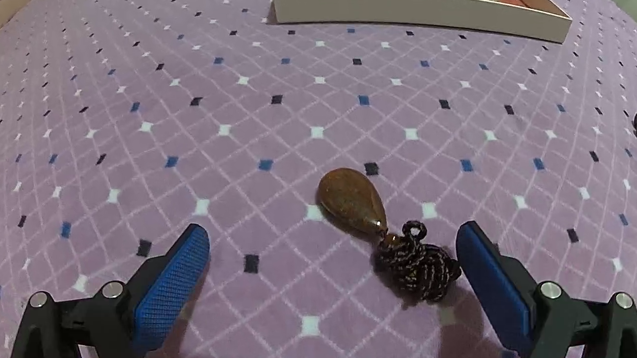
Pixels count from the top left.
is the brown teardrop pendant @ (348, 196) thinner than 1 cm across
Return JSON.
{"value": false}

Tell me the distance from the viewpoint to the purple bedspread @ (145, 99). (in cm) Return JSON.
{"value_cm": 18.6}

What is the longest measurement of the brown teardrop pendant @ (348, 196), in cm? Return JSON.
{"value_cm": 3.8}

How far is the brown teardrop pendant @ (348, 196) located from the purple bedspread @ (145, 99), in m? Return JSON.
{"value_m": 0.158}

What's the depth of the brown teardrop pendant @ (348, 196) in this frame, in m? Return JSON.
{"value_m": 0.129}

